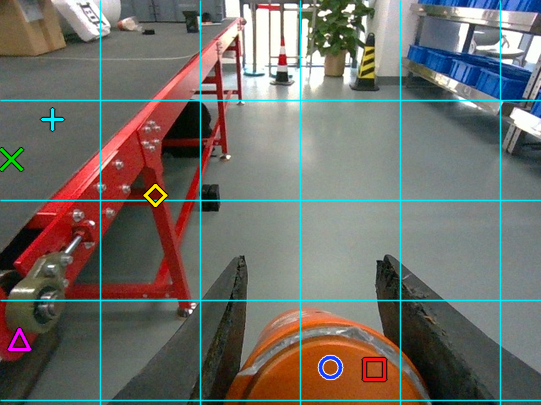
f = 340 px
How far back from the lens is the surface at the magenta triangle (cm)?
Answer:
40.7
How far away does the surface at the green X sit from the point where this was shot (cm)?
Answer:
65.9
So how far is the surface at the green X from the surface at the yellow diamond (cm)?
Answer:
36.4
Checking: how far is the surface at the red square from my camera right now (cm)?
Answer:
6.5
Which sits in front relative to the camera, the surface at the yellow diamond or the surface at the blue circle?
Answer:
surface at the blue circle
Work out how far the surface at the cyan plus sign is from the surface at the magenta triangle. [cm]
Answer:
64.4
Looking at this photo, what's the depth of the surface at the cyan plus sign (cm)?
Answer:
85.3
